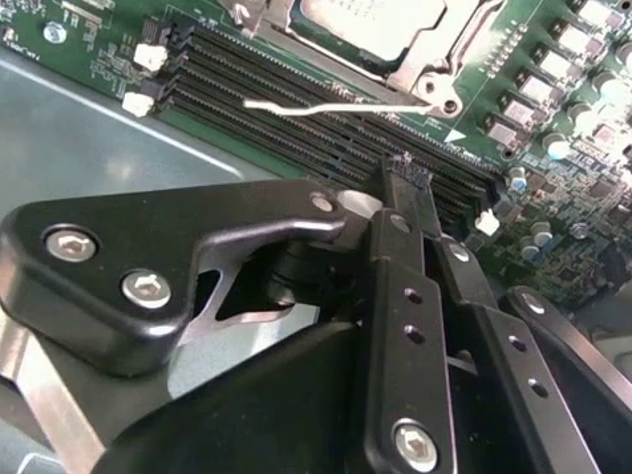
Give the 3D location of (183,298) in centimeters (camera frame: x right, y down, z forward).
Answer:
(-1.8, 0.9, 7.6)

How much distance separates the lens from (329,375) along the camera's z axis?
0.078m

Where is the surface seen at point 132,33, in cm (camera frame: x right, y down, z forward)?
(-7.0, -7.7, 20.2)

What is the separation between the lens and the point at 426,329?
8.6 cm

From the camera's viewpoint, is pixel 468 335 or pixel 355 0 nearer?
pixel 468 335

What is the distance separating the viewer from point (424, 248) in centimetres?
12.6

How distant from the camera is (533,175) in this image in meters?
0.211

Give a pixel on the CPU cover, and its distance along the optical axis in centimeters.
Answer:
[458, 29], 17.5 centimeters

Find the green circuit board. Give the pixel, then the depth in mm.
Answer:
[81, 23], 203 mm

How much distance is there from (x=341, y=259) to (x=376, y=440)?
54 millimetres

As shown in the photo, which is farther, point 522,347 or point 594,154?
point 594,154

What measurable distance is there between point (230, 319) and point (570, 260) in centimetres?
18.9

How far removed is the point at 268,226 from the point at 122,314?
36 millimetres

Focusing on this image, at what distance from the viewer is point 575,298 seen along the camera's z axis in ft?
0.818

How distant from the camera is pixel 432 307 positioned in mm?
92

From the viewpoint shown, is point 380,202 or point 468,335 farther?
point 380,202

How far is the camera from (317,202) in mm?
114

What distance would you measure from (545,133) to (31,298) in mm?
188

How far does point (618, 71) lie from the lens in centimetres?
18.1
